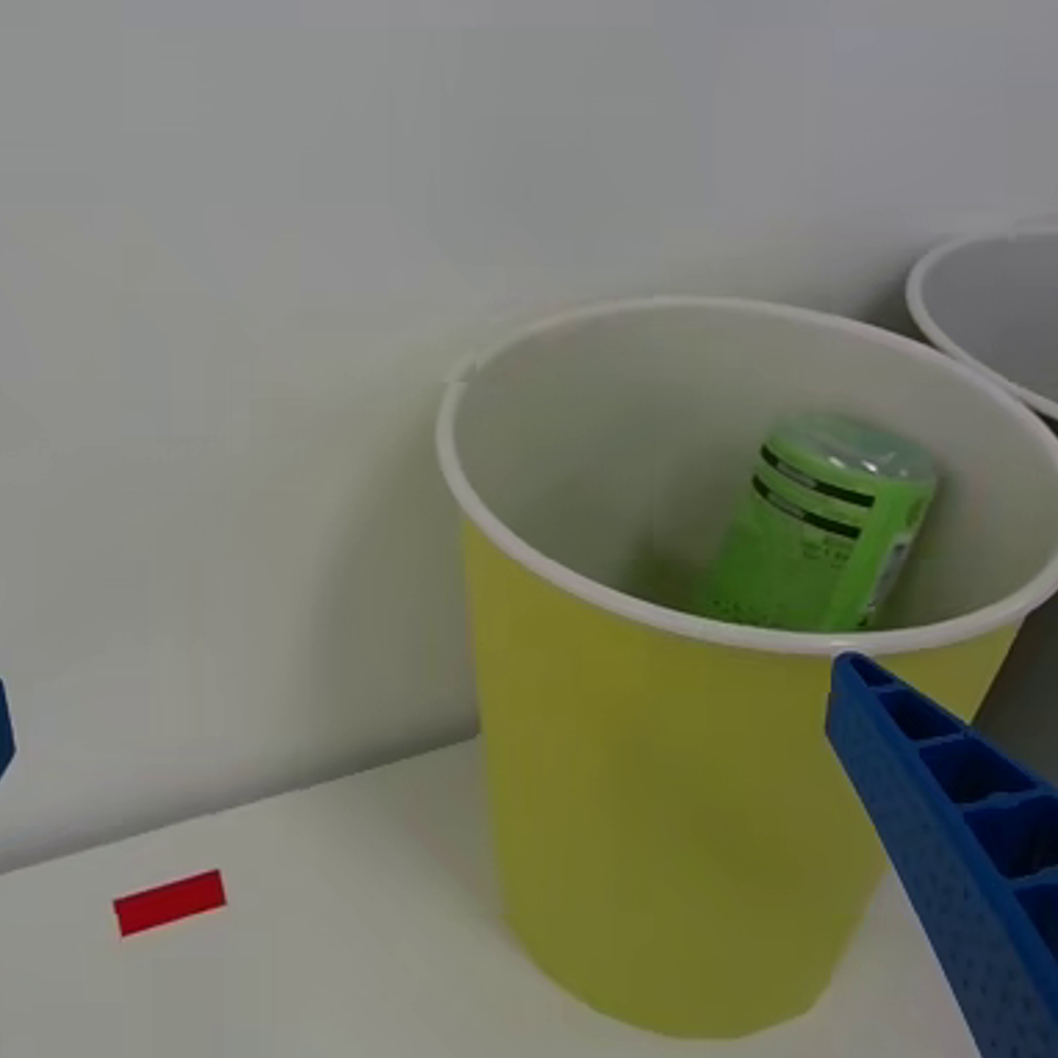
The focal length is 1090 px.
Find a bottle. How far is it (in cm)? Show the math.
Pixel: (821, 522)
Endpoints: (744, 500), (902, 568)
Apparent size = √((902 - 744)² + (568 - 500)²) = 172 px
True size ≈ 6.3 cm
Depth = focal length × true size / apparent size = 1090 × 6.3 / 172 = 39.9 cm
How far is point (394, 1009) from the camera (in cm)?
43.0
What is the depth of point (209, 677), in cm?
48.6
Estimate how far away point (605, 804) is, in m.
0.35
